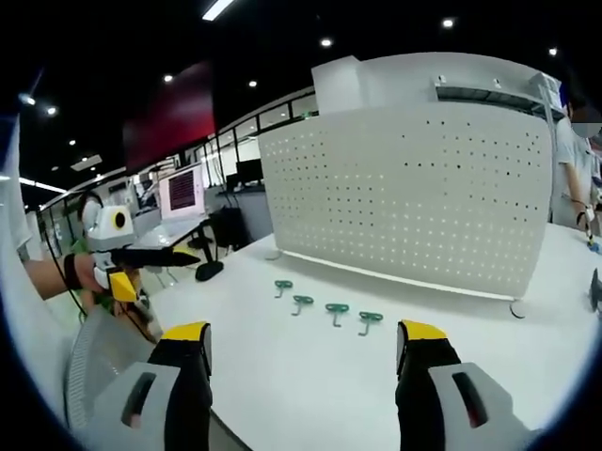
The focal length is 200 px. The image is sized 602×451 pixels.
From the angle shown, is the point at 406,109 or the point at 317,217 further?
the point at 317,217

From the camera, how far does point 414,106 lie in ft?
0.853

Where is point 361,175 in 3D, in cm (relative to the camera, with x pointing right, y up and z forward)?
(11.7, 11.6, 38.1)

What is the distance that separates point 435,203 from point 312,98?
3.876 meters

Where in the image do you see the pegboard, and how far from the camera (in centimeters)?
(414, 197), 32.9 centimeters

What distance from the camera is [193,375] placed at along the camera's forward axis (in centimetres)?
5.3

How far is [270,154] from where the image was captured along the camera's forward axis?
1.691 feet

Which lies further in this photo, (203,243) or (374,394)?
(203,243)

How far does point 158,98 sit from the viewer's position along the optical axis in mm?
524

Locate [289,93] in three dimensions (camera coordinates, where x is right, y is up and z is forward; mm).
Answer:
(-303, 2848, 3345)

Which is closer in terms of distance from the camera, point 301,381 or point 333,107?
point 301,381

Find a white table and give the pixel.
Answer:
(310, 375)

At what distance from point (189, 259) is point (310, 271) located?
0.310 metres

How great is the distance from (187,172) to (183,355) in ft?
2.905

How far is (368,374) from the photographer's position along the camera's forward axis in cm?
21.6

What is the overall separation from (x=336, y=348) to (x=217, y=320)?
0.246 metres

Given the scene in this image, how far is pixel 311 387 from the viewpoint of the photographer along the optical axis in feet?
0.693

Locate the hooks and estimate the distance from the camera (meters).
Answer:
(337, 309), 0.356 meters

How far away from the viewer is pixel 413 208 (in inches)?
13.26

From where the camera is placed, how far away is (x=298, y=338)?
303mm
